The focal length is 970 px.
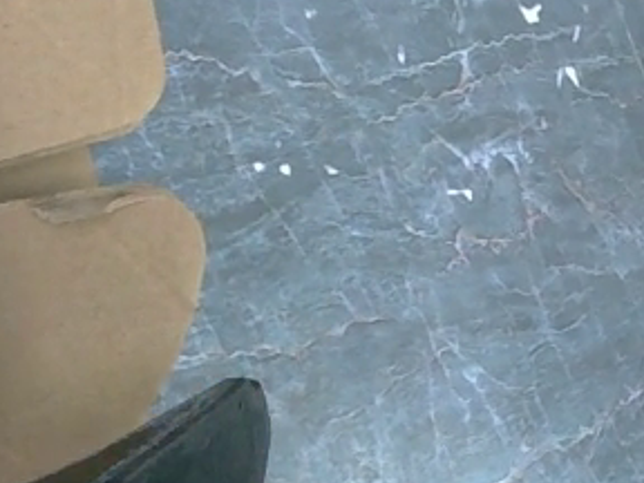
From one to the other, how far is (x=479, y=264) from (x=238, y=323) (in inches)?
3.15

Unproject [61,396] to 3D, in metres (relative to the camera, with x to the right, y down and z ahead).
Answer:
(-0.042, 0.026, 0.177)

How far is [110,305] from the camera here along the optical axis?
7.12 inches

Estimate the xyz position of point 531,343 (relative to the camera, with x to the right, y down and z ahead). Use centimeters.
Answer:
(6.2, 3.0, 28.2)

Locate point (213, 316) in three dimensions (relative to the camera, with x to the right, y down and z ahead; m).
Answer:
(-0.023, 0.017, 0.228)

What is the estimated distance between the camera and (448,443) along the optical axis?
25.7 centimetres

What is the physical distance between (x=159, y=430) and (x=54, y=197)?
0.076m

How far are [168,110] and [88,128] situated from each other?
4.2cm

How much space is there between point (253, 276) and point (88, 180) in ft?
0.151

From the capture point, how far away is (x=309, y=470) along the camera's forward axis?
23.2 cm

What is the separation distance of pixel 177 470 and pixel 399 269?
0.149 metres

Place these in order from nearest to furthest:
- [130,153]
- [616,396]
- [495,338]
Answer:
[130,153] → [495,338] → [616,396]

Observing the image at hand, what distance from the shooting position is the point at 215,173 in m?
0.236

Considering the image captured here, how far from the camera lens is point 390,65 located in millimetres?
275

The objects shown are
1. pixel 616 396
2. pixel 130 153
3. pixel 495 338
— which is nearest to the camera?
pixel 130 153

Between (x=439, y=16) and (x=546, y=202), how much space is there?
2.58 inches

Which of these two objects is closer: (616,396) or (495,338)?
(495,338)

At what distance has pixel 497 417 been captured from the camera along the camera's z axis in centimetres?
26.8

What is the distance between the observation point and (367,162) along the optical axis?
262mm

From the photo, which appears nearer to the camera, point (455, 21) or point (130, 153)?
point (130, 153)

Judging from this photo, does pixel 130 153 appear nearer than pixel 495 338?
Yes

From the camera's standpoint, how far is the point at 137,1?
199 millimetres

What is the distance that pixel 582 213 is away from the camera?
0.309m
